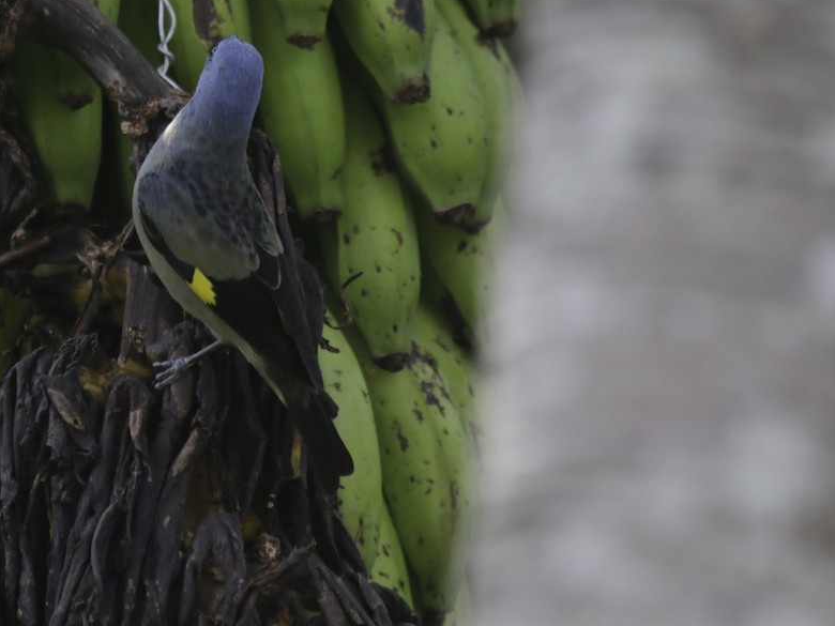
Let me know the length of the bird. Answer in cm. A rough figure will do. Digits only. -> 16
Distance of the bird from the lens in cm? A rough figure will do. Digits only. -> 92
Judging by the image, how wide do you think the bird is in cm? A rough figure will do. Digits only. -> 5
